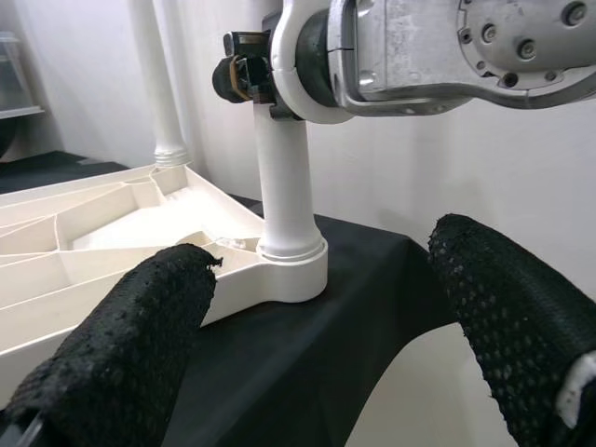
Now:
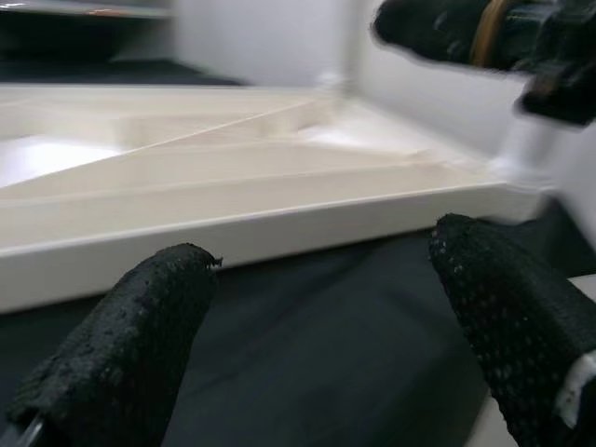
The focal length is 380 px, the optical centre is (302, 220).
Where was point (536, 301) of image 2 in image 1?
on the gripper
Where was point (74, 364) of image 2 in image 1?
on the gripper
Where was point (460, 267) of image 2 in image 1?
on the gripper
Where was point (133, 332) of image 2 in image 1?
on the gripper
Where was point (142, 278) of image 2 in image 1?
on the gripper
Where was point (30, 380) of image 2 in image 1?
on the gripper
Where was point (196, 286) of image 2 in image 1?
on the gripper
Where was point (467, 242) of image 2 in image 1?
on the gripper
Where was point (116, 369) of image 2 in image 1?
on the gripper
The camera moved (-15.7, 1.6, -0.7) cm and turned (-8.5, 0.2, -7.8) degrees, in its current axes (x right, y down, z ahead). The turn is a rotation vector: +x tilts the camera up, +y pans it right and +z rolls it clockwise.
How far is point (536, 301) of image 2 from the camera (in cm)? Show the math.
Same point in image 1: it moves with the camera, so can't triangulate
Depth by eye ~ 6.5 cm
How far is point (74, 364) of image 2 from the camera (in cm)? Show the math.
Same point in image 1: it moves with the camera, so can't triangulate
Depth by eye ~ 5.6 cm
